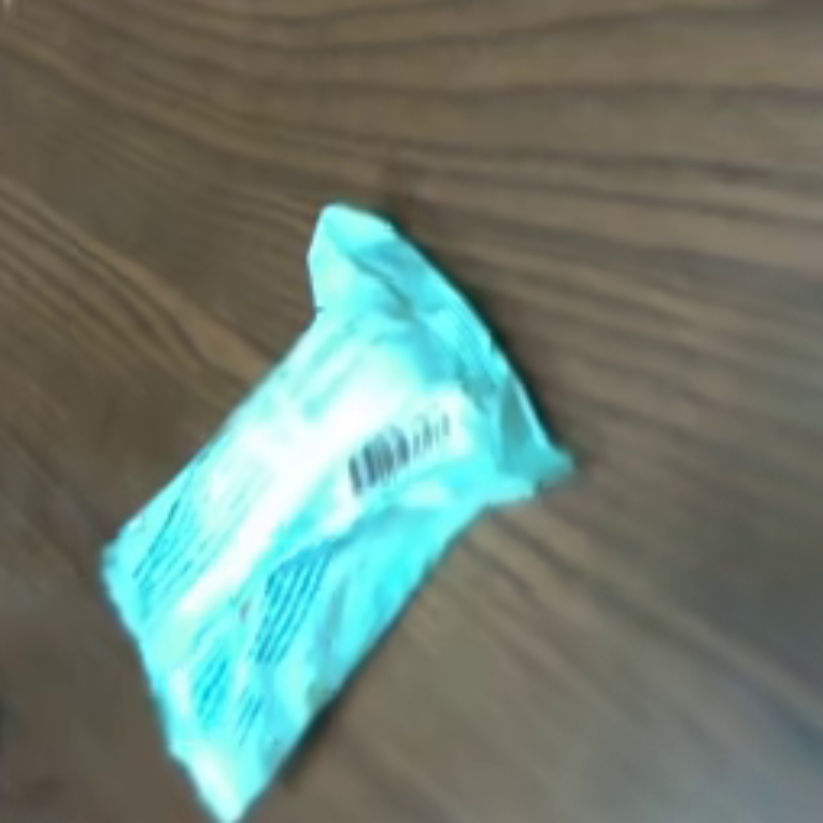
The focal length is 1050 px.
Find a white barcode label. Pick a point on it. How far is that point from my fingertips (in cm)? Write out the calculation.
Where the fingertips would meet: at (479, 724), depth ≈ 9.5 cm
White barcode label: at (395, 453), depth ≈ 20.3 cm
Ahead = object depth - fingertip depth = 20.3 - 9.5 = 10.8 cm
Right of the fingertips ≈ -1.6 cm
Down from the fingertips ≈ -1.3 cm
Total distance = √(ahead² + right² + down²) = √(10.8² + (-1.6)² + (-1.3)²) = 11.0 cm
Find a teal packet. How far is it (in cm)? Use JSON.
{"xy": [266, 569], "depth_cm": 22.4}
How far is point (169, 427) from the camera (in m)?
0.29
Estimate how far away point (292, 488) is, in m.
0.22
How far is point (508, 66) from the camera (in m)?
0.22
